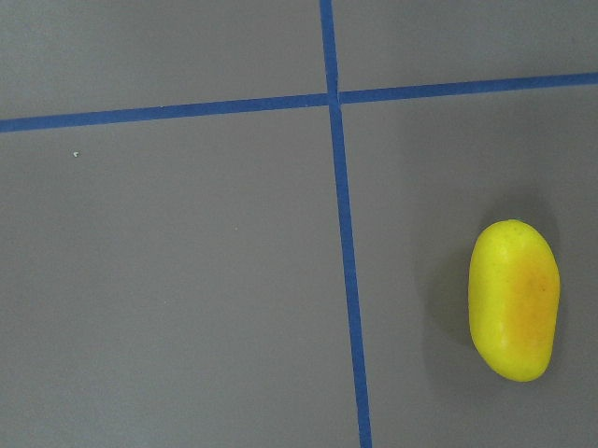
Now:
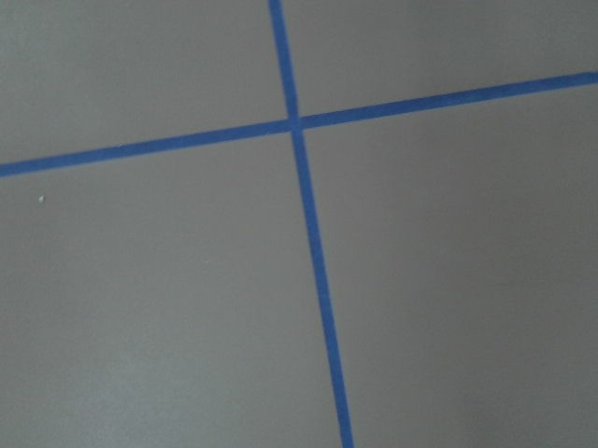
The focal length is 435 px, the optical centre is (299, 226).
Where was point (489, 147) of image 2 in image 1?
[515, 134]
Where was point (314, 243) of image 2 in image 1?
[344, 215]
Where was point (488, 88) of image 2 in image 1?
[516, 79]
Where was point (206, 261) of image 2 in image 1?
[236, 226]
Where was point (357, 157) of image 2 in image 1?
[391, 134]
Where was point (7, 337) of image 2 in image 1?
[22, 292]
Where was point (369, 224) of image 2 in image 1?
[399, 200]
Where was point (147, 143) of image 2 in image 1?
[188, 105]
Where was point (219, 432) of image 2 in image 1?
[234, 406]
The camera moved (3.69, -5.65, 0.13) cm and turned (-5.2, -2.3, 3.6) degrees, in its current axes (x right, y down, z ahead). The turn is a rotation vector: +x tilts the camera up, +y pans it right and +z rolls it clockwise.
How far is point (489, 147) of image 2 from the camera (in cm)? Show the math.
Match in image 1: (515, 134)
Lens distortion: small
Without the rotation = (515, 134) rotated by (5.2, 2.3, -3.6) degrees = (535, 75)
Disparity in y = 75 - 147 = -72 px
Pixels from centre = 75 - 226 = -151 px
Depth = (focal length · move down - pixels from centre · move ahead) / disparity = (435 · (-5.65) - (-151) · 0.13) / (-72) = (-2457.75 - (-19.63)) / (-72) = -2438.12 / (-72) = 33.9 cm
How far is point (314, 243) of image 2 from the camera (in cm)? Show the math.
Match in image 1: (344, 215)
Lens distortion: small
Without the rotation = (344, 215) rotated by (5.2, 2.3, -3.6) degrees = (360, 172)
Disparity in y = 172 - 243 = -71 px
Pixels from centre = 172 - 226 = -54 px
Depth = (focal length · move down - pixels from centre · move ahead) / disparity = (435 · (-5.65) - (-54) · 0.13) / (-71) = (-2457.75 - (-7.02)) / (-71) = -2450.73 / (-71) = 34.5 cm
